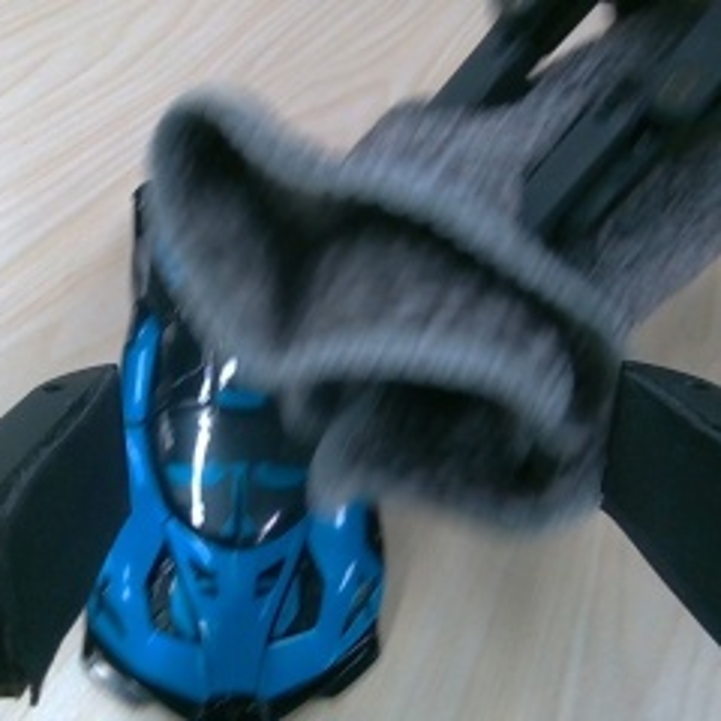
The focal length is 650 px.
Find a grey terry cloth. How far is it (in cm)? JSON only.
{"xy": [425, 328], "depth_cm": 9.2}
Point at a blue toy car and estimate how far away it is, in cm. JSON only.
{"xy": [235, 602], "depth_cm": 13.9}
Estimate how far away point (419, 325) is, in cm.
9.3
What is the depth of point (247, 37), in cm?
34.0
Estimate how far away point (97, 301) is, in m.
0.215
